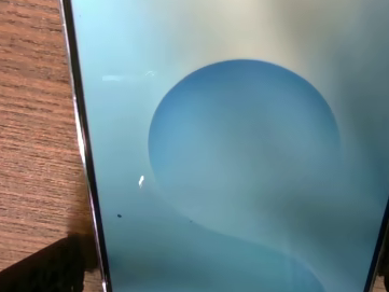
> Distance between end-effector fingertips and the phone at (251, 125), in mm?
Right now, the phone at (251, 125) is 42 millimetres from the gripper tips.
